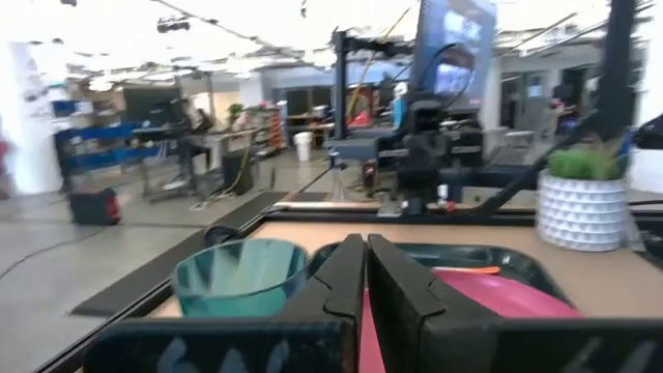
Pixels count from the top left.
Report the point-to-point distance between pixel (484,258) and pixel (561,85). (in feet) Leave out the unit.
=> 15.4
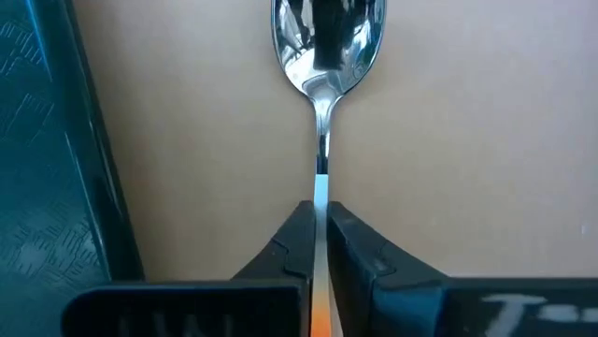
Report the point-to-point distance between pixel (279,134) and pixel (549,236). (in feet) Leave out the unit.
=> 0.3
